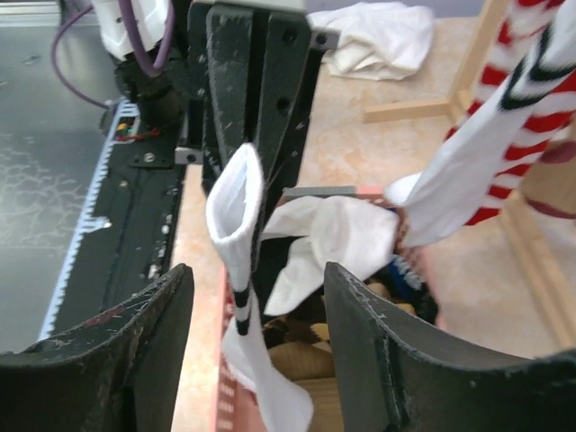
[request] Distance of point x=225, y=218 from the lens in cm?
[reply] Roughly 14.8 cm.
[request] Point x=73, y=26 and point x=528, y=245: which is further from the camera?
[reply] Looks like point x=73, y=26.
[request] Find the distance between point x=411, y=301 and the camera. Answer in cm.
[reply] Its depth is about 37.8 cm.
